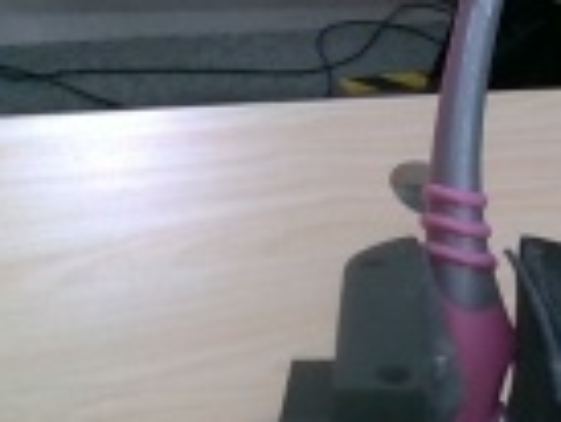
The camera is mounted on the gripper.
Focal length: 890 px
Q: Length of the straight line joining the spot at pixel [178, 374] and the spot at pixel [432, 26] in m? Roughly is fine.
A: 1.91 m.
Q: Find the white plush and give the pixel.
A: I don't see any white plush in this image.
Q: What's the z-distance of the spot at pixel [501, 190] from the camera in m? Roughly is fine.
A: 0.50 m.
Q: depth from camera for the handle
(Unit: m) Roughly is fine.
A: 0.09 m.
